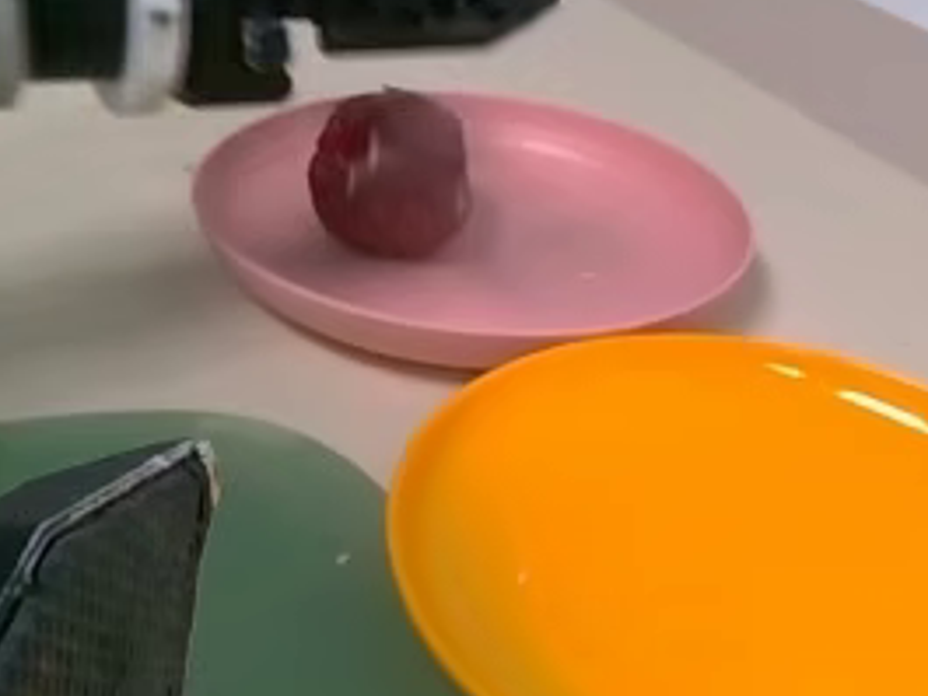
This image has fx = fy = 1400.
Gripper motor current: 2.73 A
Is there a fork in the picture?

No, there isn't.

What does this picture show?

A pale surface holds a pink plate with a dark red, round fruit-like object on it, along with an orange plate and a green round item, with dark gripper parts in view at the edges.

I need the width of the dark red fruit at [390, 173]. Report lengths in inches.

approximately 2.1 inches

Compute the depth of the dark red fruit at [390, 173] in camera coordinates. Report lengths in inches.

approximately 17.8 inches

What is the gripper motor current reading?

2.73 A

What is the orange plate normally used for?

It is normally used for holding or serving food.

